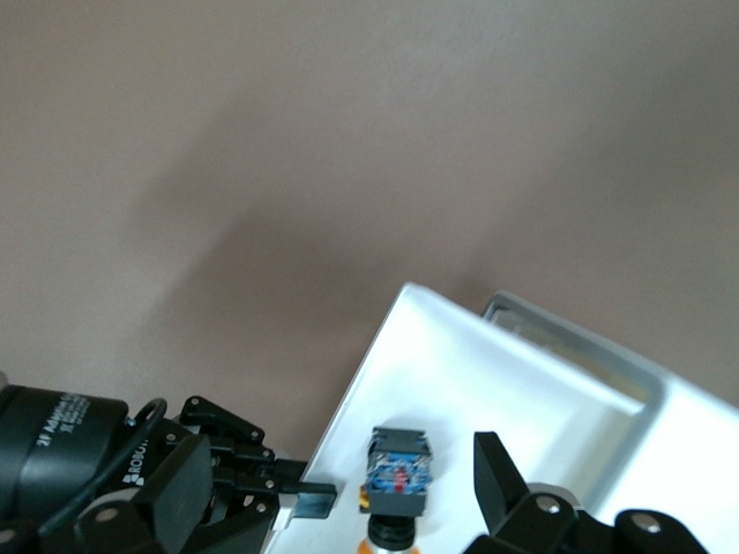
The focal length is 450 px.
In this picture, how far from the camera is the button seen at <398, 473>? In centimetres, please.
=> 25.6 centimetres.
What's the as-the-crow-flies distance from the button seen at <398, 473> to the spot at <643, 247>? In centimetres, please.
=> 38.7 centimetres.
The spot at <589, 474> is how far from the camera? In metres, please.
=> 0.253 metres.
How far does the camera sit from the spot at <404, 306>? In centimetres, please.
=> 26.2 centimetres.
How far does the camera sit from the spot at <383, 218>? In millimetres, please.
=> 475 millimetres.
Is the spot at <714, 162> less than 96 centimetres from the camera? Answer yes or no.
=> Yes.
